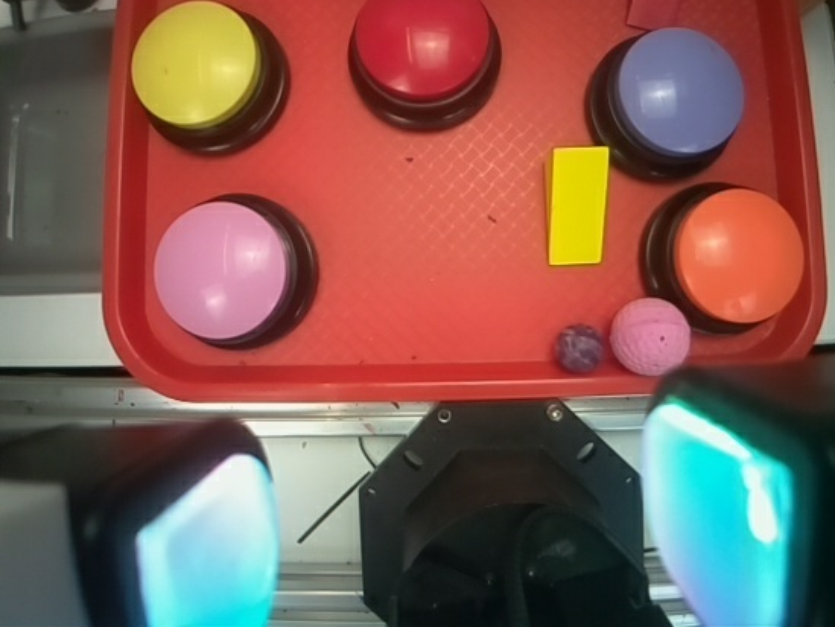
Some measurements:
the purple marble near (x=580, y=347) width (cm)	2.5
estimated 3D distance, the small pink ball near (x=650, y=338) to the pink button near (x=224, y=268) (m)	0.214
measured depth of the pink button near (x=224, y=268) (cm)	24.5
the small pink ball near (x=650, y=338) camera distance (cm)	24.8
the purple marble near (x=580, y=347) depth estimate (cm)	26.1
